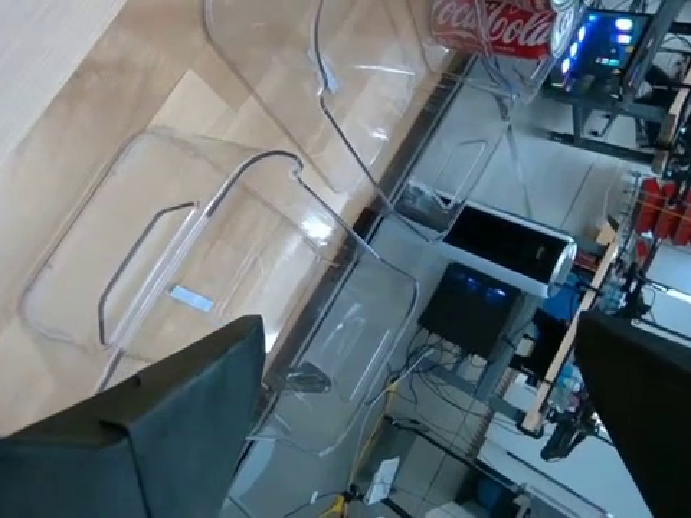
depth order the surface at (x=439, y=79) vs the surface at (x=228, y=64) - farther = the surface at (x=439, y=79)
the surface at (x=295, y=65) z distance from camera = 35.6 cm
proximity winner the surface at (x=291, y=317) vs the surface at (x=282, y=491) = the surface at (x=291, y=317)
